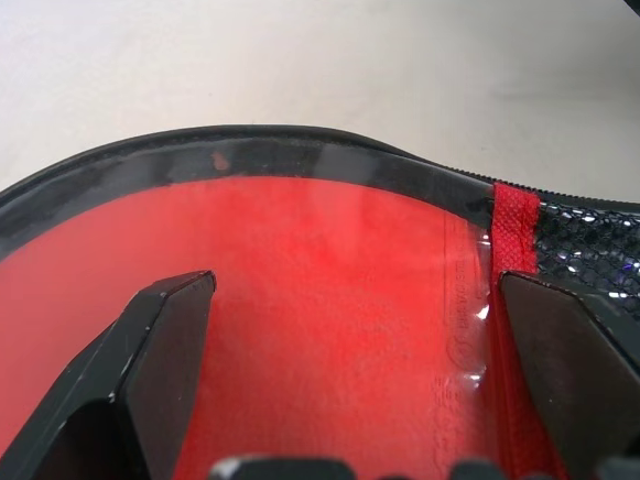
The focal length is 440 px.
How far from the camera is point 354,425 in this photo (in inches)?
3.71

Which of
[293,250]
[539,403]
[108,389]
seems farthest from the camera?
[293,250]

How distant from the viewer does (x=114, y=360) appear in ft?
0.208

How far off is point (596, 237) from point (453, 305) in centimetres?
4.4

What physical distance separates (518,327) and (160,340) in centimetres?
7.3

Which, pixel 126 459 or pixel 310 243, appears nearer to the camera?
pixel 126 459

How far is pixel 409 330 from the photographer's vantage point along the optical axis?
99mm

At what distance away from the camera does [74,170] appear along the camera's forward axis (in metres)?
0.124

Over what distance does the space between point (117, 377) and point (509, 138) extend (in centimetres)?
13.4

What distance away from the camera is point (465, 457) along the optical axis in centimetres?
8.5

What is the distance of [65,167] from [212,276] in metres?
0.060

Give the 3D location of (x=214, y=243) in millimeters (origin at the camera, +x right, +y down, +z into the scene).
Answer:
(-29, 1, 118)

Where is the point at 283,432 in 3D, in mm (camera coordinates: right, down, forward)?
(-8, 42, 94)

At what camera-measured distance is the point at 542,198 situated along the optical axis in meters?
0.124

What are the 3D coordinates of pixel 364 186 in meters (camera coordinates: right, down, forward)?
(0.013, -0.015, 0.125)

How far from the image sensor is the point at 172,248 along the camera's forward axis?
11.8 centimetres

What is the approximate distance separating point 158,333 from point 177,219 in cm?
6.0

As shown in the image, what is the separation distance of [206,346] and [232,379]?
0.011 m

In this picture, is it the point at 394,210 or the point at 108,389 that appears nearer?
the point at 108,389

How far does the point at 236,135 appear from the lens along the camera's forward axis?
0.138 m

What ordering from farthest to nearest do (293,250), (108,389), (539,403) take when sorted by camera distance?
(293,250)
(539,403)
(108,389)

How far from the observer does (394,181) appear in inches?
4.95

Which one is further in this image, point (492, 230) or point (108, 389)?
point (492, 230)
